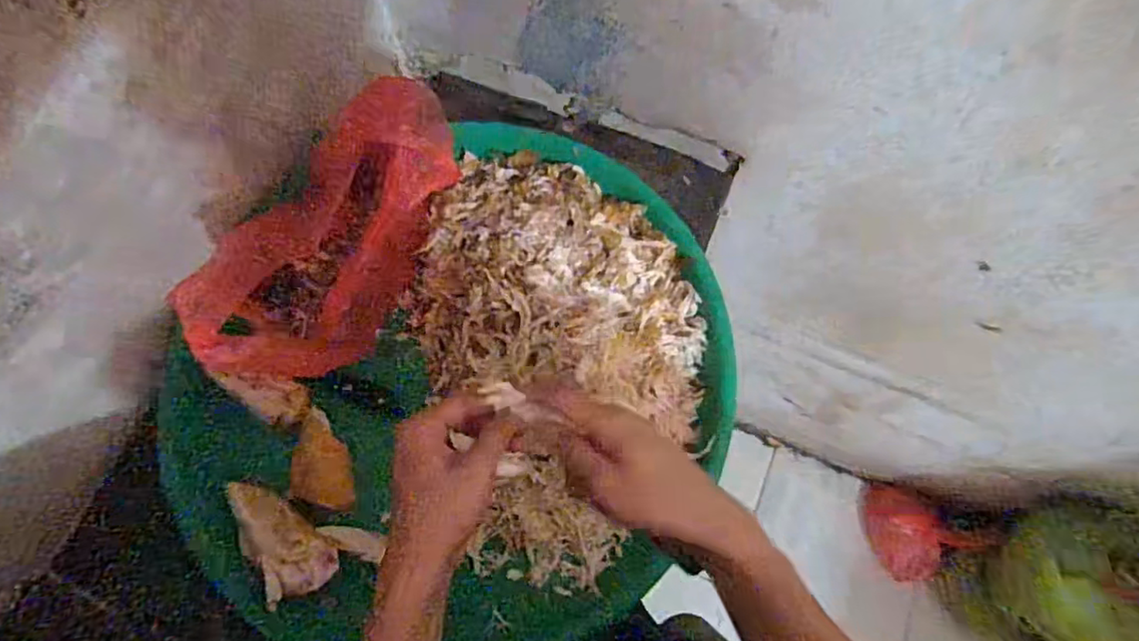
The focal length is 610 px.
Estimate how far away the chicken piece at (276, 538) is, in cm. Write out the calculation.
Endpoints: (246, 482), (299, 596)
True size ≈ 12.3 cm
Size in the image = sqrt((299 - 246)^2 + (596 - 482)^2) = 126 px
Distance = focal length * true size / size in the image = 610 * 12.3 / 126 = 59.5 cm
